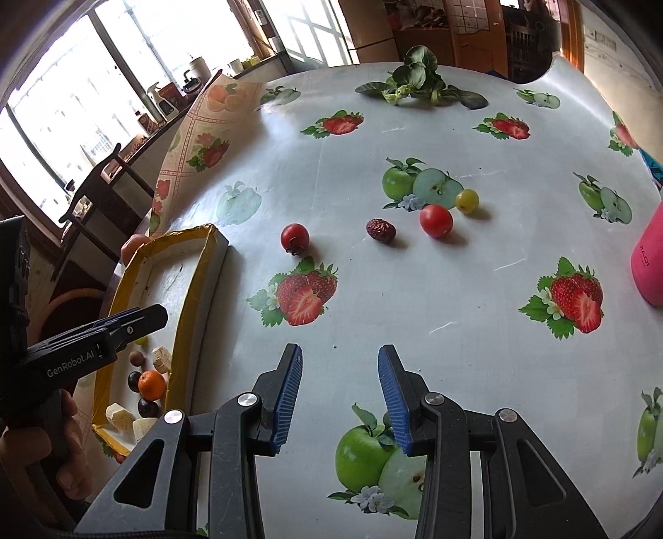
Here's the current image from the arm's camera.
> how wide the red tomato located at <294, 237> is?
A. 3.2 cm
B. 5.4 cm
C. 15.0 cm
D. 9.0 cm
A. 3.2 cm
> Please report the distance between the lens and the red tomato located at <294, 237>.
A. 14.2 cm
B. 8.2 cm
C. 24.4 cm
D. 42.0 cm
C. 24.4 cm
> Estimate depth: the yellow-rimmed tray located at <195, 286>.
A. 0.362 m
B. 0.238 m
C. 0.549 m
B. 0.238 m
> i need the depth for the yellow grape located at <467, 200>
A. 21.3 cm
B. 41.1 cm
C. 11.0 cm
A. 21.3 cm
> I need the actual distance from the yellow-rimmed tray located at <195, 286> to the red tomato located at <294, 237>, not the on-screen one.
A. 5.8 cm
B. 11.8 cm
B. 11.8 cm
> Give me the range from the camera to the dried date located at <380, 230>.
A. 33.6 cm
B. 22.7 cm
B. 22.7 cm
